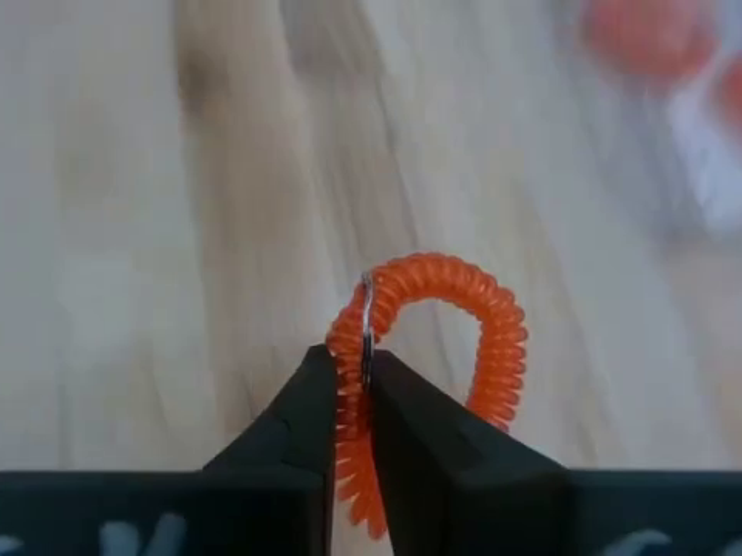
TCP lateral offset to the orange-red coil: 1.4 centimetres to the right
